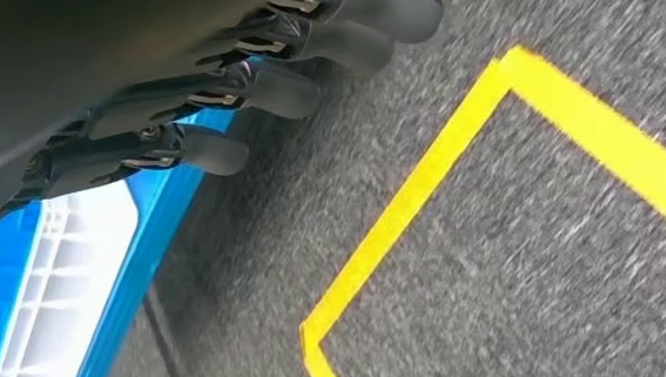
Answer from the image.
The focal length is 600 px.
In camera coordinates, the surface at (419, 275) has a depth of 69.9 centimetres.
The estimated distance from the surface at (519, 99) to the surface at (419, 275) is 22.5 centimetres.
Measured point to point, the surface at (435, 70) and the surface at (562, 132) are 17.6 centimetres apart.
Between the surface at (564, 18) and the surface at (435, 70), the nearer to the camera turns out to be the surface at (564, 18).
For the surface at (292, 351) versus the surface at (519, 99), closer to the camera is the surface at (519, 99).
Measured in 3D, the distance from the surface at (292, 351) to the surface at (564, 18) is 54.7 centimetres.
The range from the camera to the surface at (630, 18) is 56.6 centimetres.
From where the picture was taken, the surface at (562, 132) is about 60.0 centimetres away.
